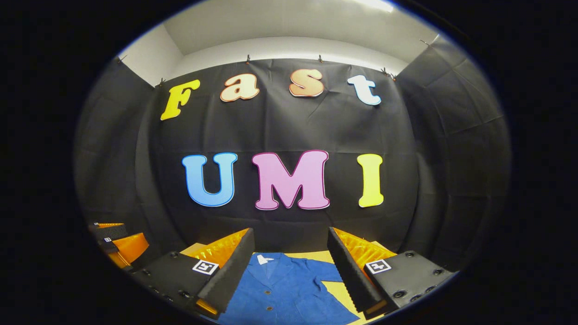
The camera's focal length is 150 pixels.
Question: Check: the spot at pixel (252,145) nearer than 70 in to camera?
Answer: yes

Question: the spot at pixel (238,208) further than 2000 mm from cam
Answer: no

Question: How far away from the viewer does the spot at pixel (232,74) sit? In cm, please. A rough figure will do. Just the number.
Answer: 81

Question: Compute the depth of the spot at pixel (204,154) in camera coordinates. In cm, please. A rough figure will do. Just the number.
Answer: 73

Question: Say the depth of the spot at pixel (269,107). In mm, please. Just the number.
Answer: 763

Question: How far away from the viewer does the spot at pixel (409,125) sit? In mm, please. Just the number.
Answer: 745

